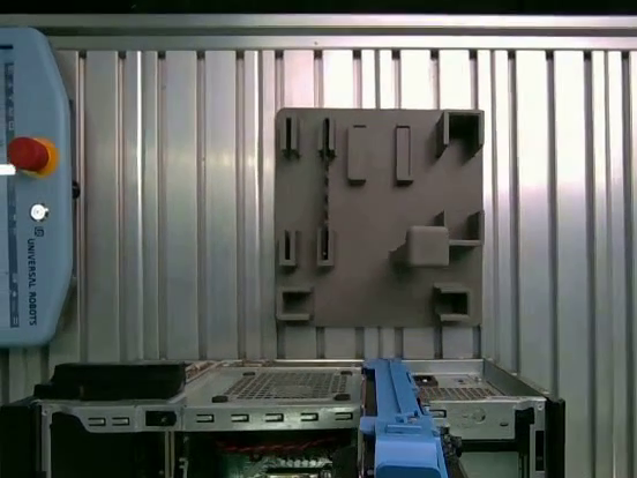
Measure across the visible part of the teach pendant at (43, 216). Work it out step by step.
True span ≈ 28.7 cm
Edges: (43, 35), (43, 346)
Span in the image = 346 − 35 = 311 px
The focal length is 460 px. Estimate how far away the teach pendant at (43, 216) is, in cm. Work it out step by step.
Distance from the camera = focal length × true span ÷ span in the image = 460 × 28.7 ÷ 311 = 42.5 cm
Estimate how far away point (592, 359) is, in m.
0.466
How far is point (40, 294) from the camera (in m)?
0.414
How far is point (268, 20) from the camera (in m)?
0.456
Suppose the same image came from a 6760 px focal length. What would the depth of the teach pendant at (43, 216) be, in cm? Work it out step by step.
Distance from the camera = focal length × true span ÷ span in the image = 6760 × 28.7 ÷ 311 = 623.8 cm
